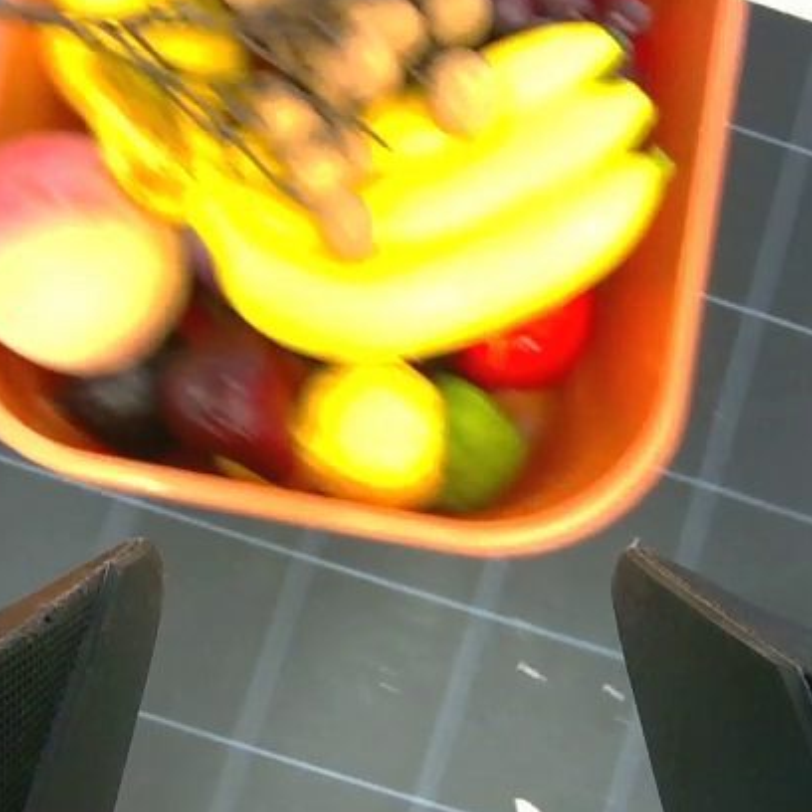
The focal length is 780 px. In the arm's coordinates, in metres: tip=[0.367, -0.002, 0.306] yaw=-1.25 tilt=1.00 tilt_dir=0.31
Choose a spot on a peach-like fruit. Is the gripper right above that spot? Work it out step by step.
Peach-like fruit: at (74, 277)
Where the gripper would land: (387, 567)
Gap right in the picture ≈ -0.106 m
Gap up in the picture ≈ 0.097 m
Picture right, in the arm's axes = (cos(yaw), sin(yaw)) = (cos(-1.25), sin(-1.25)) = (0.315, -0.949)
Picture up, in the arm's axes = (-sin(yaw), cos(yaw)) = (0.949, 0.315)
Move = gap right · picture right + gap up · picture up = -0.106 · (0.315, -0.949) + 0.097 · (0.949, 0.315) = (0.059, 0.131) m
Target = tip + move = (0.367, -0.002) + (0.059, 0.131) = (0.426, 0.129) m
Length of the move = √(0.059² + 0.131²) = 0.144 m
Lined up (within 0.02 m)? 0.144 ≥ 0.02, so no
